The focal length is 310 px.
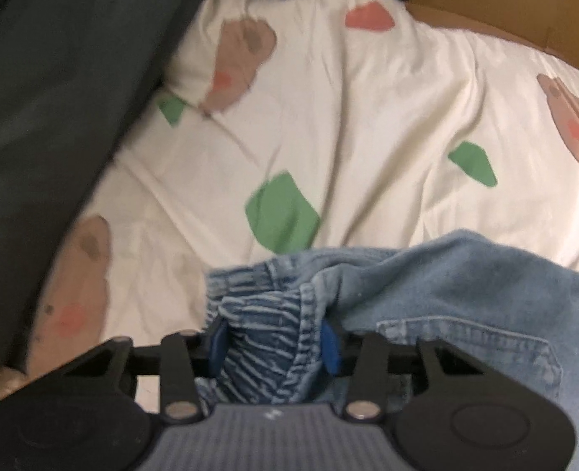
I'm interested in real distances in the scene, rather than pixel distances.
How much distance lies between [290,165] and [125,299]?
135mm

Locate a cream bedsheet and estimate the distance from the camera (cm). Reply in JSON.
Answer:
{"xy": [359, 126], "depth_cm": 20.2}

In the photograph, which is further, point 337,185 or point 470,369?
point 337,185

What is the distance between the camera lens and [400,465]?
40 millimetres

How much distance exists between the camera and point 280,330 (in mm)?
128

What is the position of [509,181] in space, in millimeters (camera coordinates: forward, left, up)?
(164, -146, 36)

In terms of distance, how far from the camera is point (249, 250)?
0.174 metres

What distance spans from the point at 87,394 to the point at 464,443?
8.1 cm

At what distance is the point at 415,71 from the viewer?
21.1 centimetres

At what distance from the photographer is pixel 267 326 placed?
0.128 m

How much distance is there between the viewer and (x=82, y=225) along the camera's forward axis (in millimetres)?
213

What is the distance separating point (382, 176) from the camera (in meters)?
0.180

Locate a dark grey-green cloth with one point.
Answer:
(24, 117)

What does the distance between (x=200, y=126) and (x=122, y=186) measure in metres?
0.080

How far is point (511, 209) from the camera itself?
0.512 ft

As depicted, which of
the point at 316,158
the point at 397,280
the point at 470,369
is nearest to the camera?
the point at 470,369

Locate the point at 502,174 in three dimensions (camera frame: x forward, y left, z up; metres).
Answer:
(0.167, -0.141, 0.040)

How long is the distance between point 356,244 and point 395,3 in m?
0.289

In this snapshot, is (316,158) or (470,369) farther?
(316,158)

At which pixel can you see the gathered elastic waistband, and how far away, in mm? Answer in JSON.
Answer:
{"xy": [258, 319], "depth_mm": 128}
